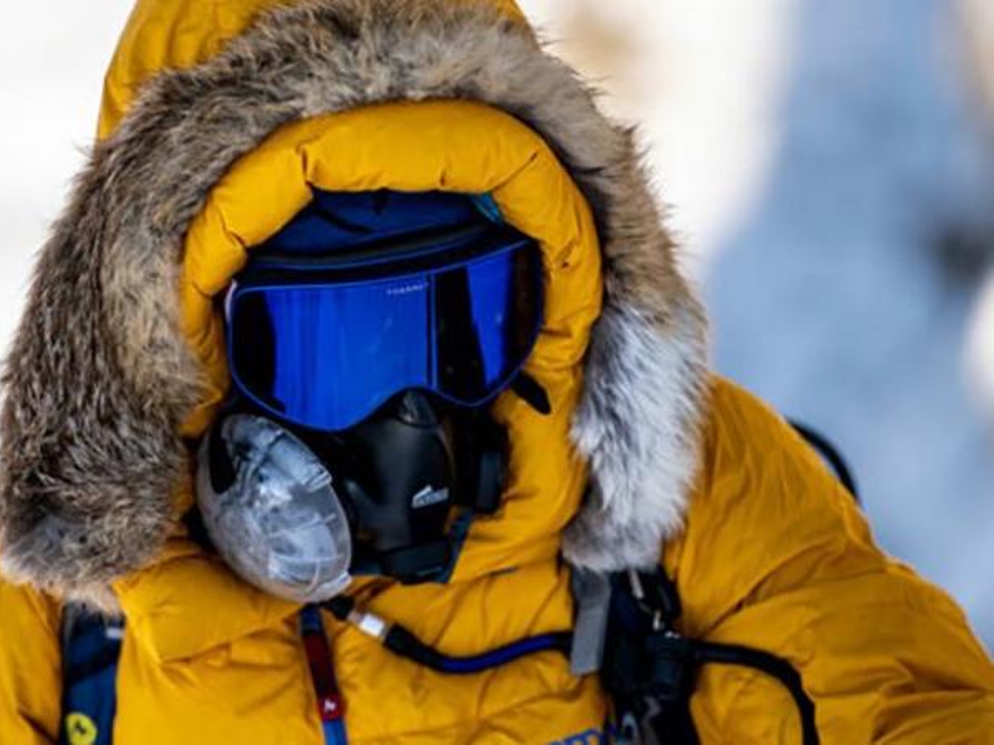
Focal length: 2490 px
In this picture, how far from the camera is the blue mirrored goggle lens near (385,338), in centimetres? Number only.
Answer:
130.8
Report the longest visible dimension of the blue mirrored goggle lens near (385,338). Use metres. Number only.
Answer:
0.165
